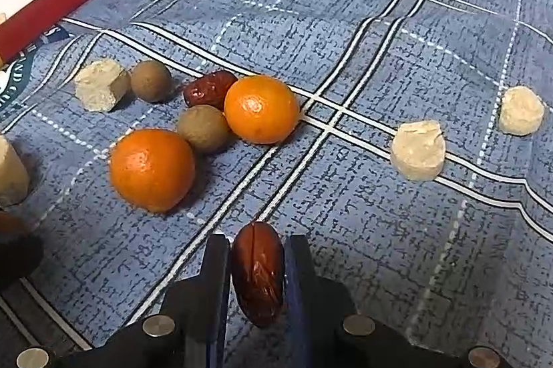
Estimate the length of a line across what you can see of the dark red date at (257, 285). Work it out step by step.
Real size ~ 3.2 cm
Edges: (257, 221), (257, 327)
Apparent size = 327 - 221 = 106 px
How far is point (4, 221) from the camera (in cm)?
14.4
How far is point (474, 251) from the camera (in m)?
0.142
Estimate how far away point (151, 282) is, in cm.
14.8
